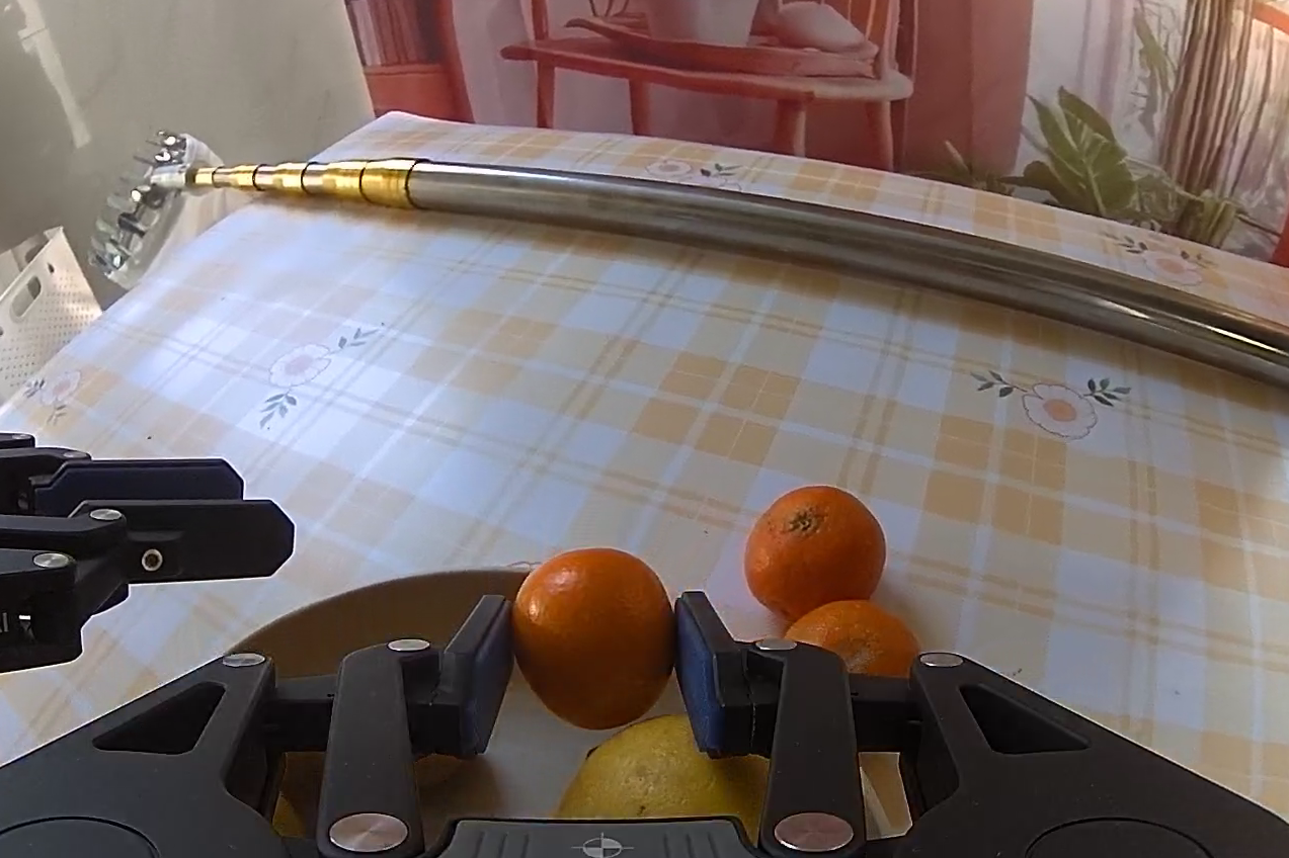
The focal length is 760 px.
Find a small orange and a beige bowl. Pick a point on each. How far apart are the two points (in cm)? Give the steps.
Small orange: at (590, 619), depth ≈ 12.9 cm
Beige bowl: at (535, 752), depth ≈ 18.5 cm
Offset in the image plane ≈ 5.2 cm
Depth offset = 18.5 - 12.9 = 5.6 cm
Straight-line distance = sqrt(offset in the image plane^2 + depth offset^2) = sqrt(5.2^2 + 5.6^2) = 7.6 cm
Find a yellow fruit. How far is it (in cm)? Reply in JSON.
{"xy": [653, 770], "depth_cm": 12.4}
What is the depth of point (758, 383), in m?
0.284
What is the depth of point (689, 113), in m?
0.771
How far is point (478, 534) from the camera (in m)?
0.247
